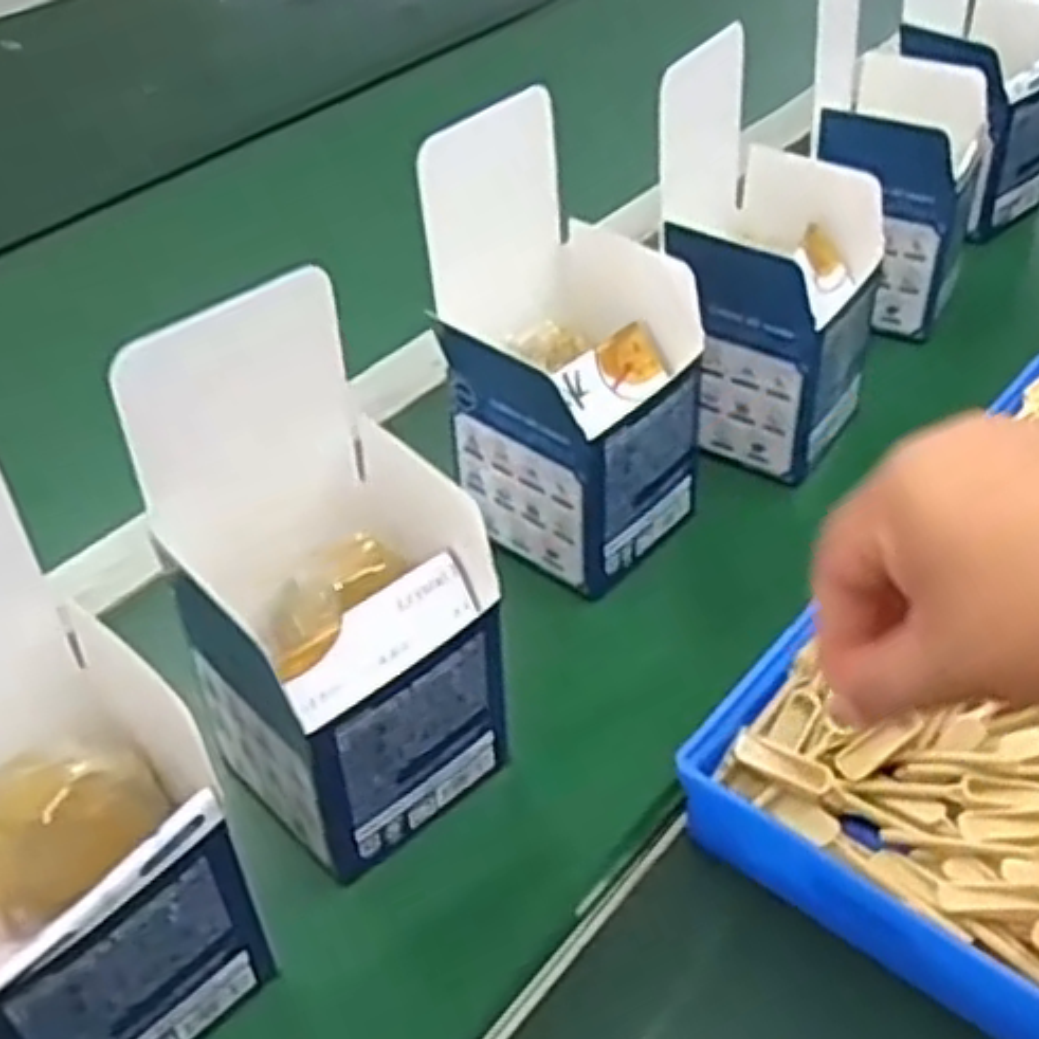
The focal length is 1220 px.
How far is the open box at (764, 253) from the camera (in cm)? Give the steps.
Edge pixels: (740, 23), (764, 475)
Real size ≈ 21.3 cm
Size in pixels = √((764 − 740)² + (475 − 23)²) = 453 px
Depth = focal length × real size / size in pixels = 1220 × 21.3 / 453 = 57.4 cm
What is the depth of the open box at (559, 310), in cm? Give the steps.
Edge pixels: (526, 87), (610, 588)
Real size ≈ 21.6 cm
Size in pixels = √((610 − 526)² + (588 − 87)²) = 508 px
Depth = focal length × real size / size in pixels = 1220 × 21.6 / 508 = 51.9 cm
